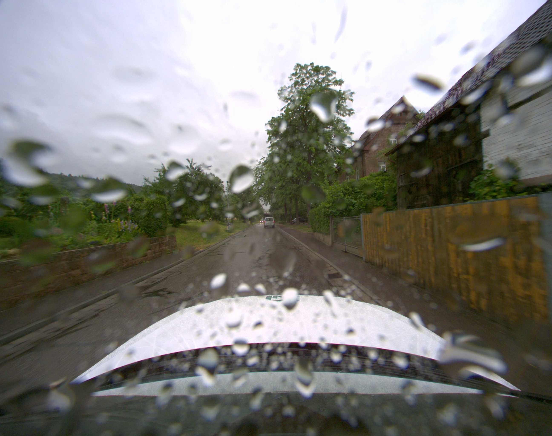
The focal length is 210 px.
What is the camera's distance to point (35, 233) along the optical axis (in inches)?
224

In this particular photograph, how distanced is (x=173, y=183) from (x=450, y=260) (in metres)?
19.0

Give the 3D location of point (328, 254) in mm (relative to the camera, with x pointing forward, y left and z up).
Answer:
(8268, -1934, -1497)

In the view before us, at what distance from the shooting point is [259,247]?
11.1 m

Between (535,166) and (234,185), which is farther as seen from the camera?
(234,185)

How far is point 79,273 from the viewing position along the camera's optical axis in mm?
5429

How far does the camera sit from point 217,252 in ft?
33.6

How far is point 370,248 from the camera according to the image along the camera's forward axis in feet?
20.5

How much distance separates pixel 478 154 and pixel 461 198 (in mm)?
1307

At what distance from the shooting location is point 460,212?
10.5 feet

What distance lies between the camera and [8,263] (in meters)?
4.03

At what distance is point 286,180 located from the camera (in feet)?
95.4

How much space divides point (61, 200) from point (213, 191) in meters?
9.62

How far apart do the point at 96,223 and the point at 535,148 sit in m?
13.0

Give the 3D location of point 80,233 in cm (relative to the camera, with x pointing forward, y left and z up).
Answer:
(630, 609, -52)

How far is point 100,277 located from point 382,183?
40.9ft

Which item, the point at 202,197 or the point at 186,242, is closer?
the point at 186,242

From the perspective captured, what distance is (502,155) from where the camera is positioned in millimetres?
5188

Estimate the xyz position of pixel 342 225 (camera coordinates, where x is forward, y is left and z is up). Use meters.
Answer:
(10.38, -3.12, -0.46)

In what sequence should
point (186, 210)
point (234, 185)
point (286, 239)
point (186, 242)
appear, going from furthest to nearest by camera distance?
point (234, 185) → point (186, 210) → point (286, 239) → point (186, 242)

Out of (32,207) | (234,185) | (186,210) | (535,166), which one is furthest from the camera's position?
(234,185)

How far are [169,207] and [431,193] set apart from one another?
11.6m

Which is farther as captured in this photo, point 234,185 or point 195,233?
point 234,185
